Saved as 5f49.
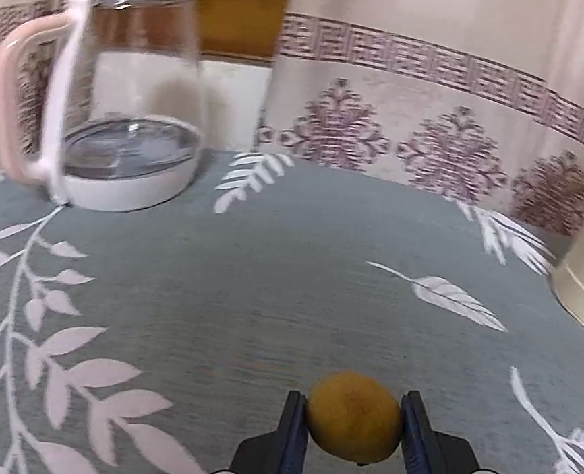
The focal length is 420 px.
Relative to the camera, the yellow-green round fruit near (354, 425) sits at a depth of 10.3 centimetres.
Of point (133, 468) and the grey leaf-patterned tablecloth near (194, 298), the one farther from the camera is the grey leaf-patterned tablecloth near (194, 298).
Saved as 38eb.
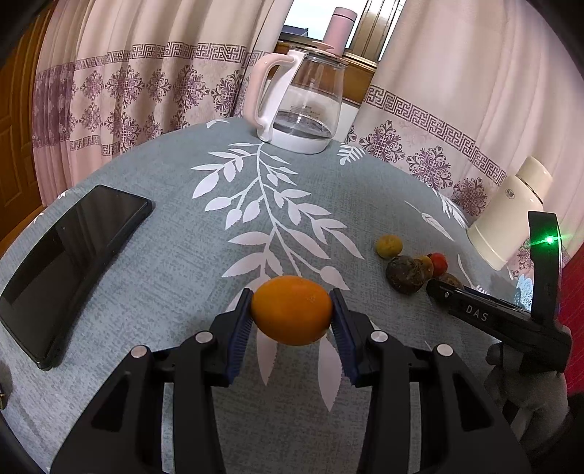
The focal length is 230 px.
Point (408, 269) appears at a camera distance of 19.1 centimetres.
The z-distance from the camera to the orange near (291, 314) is 9.6 centimetres.
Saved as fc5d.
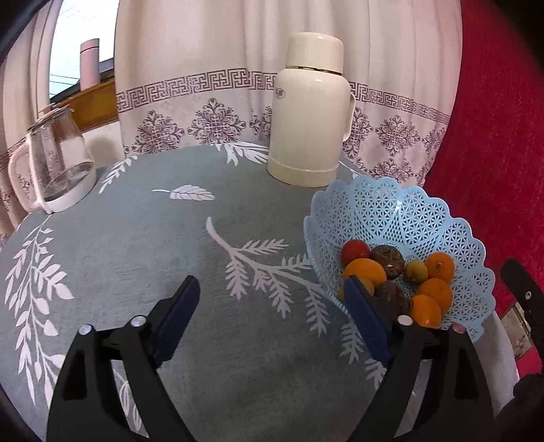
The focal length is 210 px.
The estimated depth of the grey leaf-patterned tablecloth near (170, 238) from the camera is 21.6 centimetres.
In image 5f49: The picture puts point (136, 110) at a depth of 31.9 centimetres.
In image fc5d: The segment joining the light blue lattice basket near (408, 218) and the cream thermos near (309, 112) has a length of 19.7 centimetres.
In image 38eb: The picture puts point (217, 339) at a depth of 7.4 centimetres.
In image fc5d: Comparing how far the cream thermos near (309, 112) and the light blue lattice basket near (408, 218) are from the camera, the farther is the cream thermos.
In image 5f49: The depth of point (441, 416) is 19.4 centimetres.
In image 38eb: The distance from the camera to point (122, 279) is 11.9 centimetres.
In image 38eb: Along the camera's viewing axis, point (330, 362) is 12.8 centimetres out.
